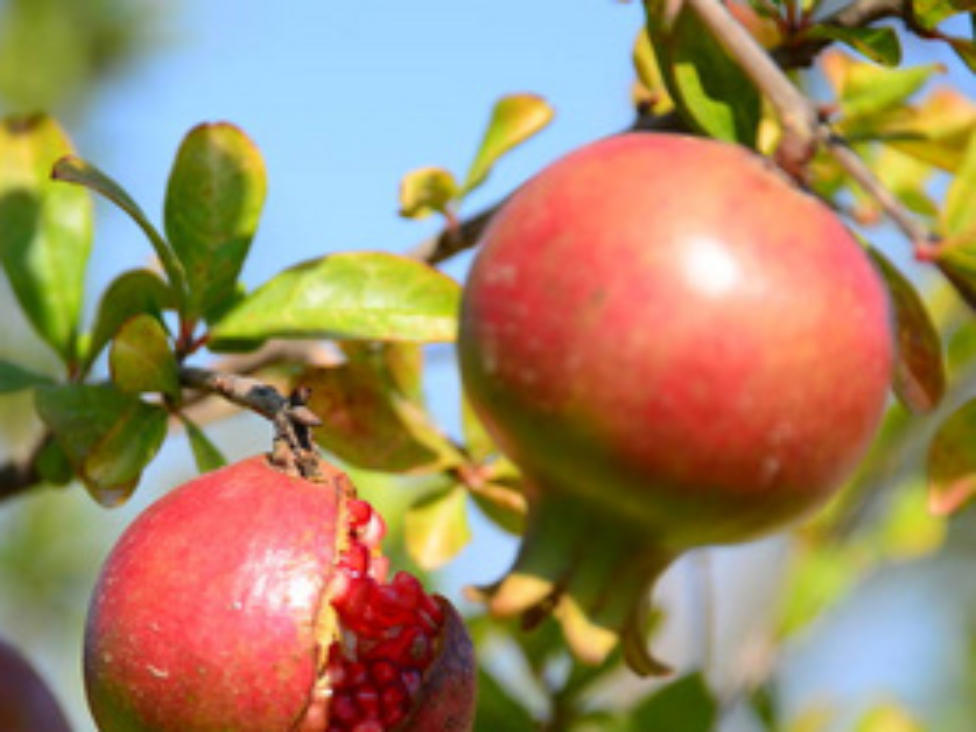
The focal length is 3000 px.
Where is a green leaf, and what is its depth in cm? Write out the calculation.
Location: (348, 302)
Opposite edges: (215, 327), (456, 295)
Apparent span = √((456 - 215)² + (327 - 295)²) = 243 px
Real span ≈ 4.9 cm
Distance from the camera = focal length · real span / apparent span = 3000 · 4.9 / 243 = 60.5 cm
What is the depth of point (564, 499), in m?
0.523
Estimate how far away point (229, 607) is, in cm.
52.1
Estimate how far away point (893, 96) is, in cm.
63.0
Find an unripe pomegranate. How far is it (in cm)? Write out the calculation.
Location: (669, 366)
Opposite edges: (585, 611), (739, 148)
Apparent span = √((739 - 585)² + (611 - 148)²) = 488 px
Real span ≈ 8.2 cm
Distance from the camera = focal length · real span / apparent span = 3000 · 8.2 / 488 = 50.4 cm
